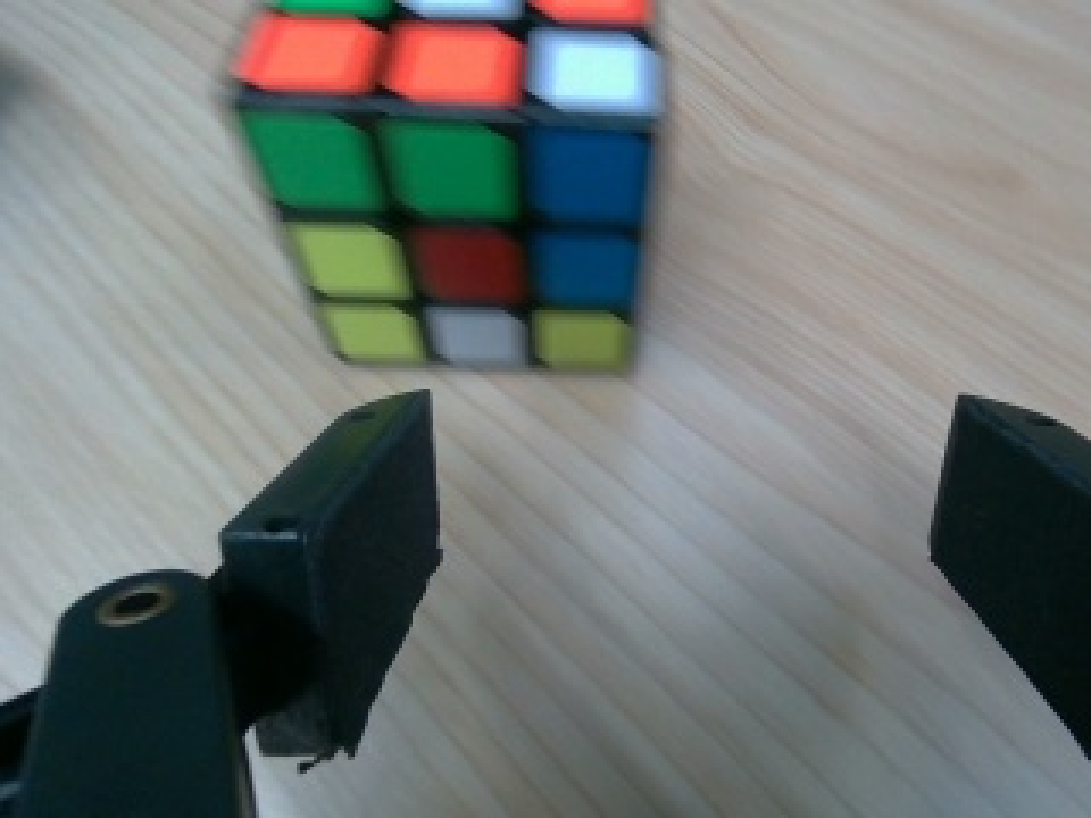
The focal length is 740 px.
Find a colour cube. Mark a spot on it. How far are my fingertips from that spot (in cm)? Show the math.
Where the fingertips would meet: at (671, 451), depth ≈ 11.2 cm
Colour cube: at (451, 117), depth ≈ 9.2 cm
Ahead = object depth - fingertip depth = 9.2 - 11.2 = -2.0 cm
Right of the fingertips ≈ -2.9 cm
Down from the fingertips ≈ -4.3 cm
Distance = √(ahead² + right² + down²) = √((-2.0)² + (-2.9)² + (-4.3)²) = 5.6 cm
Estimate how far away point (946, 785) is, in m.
0.105
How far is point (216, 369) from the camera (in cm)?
13.7
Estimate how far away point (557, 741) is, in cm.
10.6
